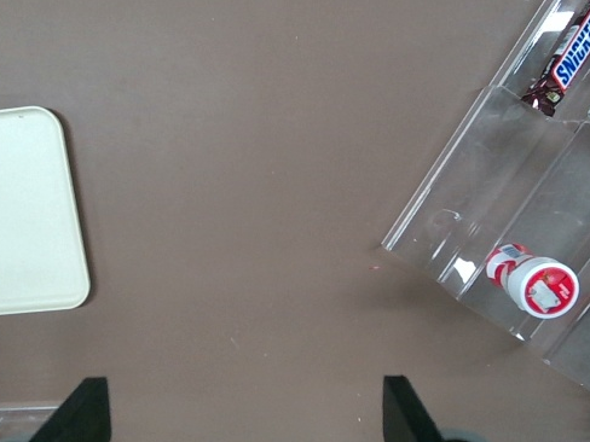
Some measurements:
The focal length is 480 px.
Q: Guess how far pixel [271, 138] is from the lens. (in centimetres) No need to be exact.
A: 58 centimetres.
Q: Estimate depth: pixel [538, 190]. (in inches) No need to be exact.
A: 23 inches.
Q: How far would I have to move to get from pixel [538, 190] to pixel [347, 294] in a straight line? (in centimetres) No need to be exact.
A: 26 centimetres.
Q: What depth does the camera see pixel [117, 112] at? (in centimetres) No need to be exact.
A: 58 centimetres.
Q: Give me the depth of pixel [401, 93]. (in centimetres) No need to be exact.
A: 57 centimetres.
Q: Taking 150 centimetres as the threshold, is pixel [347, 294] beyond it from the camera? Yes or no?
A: No.
